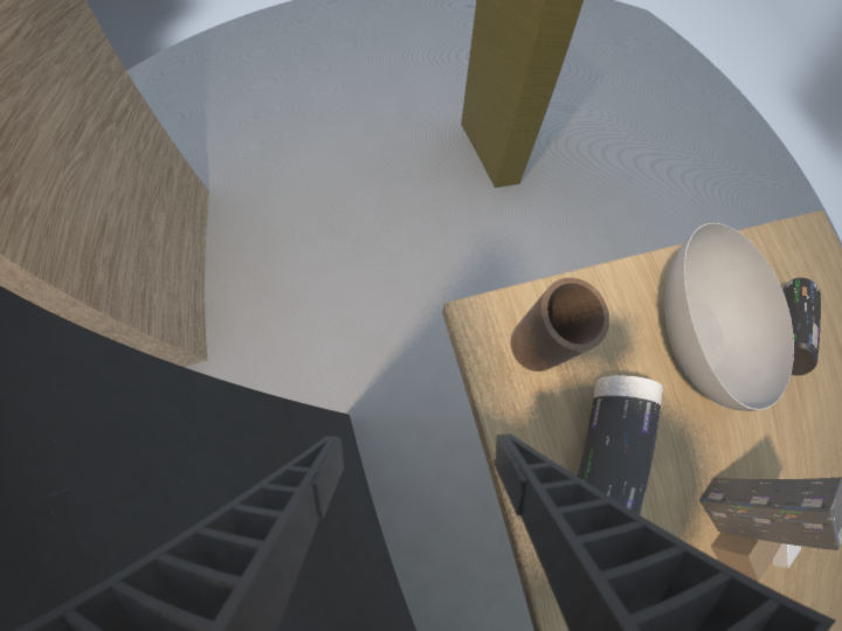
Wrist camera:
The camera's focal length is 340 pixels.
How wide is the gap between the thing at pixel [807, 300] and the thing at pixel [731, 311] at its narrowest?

About 63 mm.

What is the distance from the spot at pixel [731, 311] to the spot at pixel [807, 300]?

About 151 mm.

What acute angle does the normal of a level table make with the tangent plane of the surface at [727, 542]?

About 0 deg.

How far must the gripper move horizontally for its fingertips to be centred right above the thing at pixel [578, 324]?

About 125 mm.

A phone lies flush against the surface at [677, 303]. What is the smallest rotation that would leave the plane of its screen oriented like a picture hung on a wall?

About 8 deg.

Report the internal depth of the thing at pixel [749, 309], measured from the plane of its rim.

About 74 mm.

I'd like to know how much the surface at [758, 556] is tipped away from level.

About 0 deg.

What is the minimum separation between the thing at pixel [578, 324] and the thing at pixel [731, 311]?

About 80 mm.

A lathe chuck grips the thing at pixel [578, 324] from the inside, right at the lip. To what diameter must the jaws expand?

About 41 mm.

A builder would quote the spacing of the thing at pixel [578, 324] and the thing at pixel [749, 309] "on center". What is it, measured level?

About 193 mm.

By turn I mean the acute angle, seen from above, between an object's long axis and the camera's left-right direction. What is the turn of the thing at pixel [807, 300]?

About 50 deg.

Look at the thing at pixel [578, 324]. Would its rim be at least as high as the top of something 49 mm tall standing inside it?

Yes.

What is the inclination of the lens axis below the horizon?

About 71 deg.

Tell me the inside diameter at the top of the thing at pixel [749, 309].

About 175 mm.

